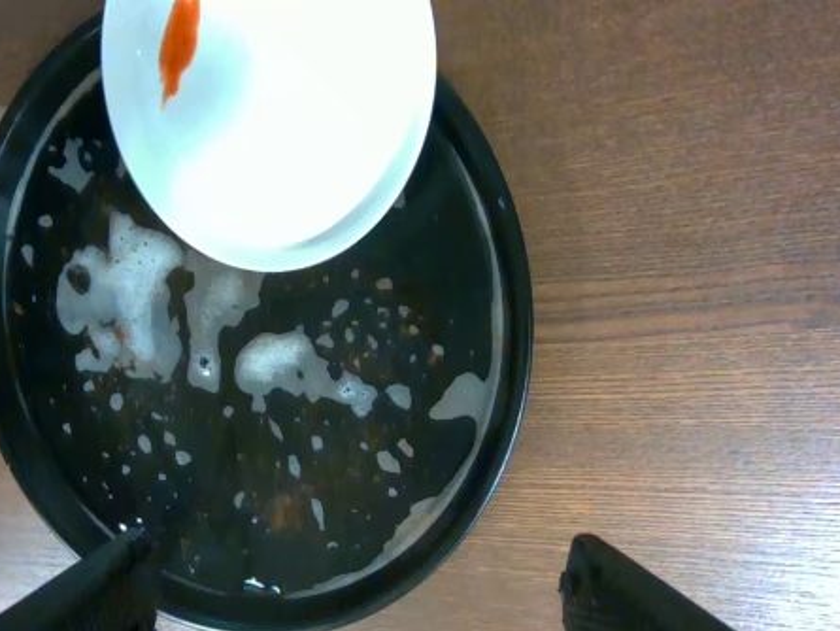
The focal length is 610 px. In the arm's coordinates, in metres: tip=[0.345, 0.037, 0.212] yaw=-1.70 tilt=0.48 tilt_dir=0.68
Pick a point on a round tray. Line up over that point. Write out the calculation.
Round tray: pixel (516, 324)
Spot straight below the gripper: (512, 373)
Offset right in the picture ≈ 0.001 m
Offset up in the picture ≈ 0.022 m
Picture right, in the arm's axes = (cos(yaw), sin(yaw)) = (cos(-1.70), sin(-1.70)) = (-0.129, -0.992)
Picture up, in the arm's axes = (-sin(yaw), cos(yaw)) = (0.992, -0.129)
Move = offset right × picture right + offset up × picture up = 0.001 × (-0.129, -0.992) + 0.022 × (0.992, -0.129) = (0.022, -0.004) m
Goal = tip + move = (0.345, 0.037) + (0.022, -0.004) = (0.367, 0.033) m
Distance to move = √(0.022² + (-0.004)²) = 0.022 m
Lined up before the move (within 0.02 m)? 0.022 ≥ 0.02, so no
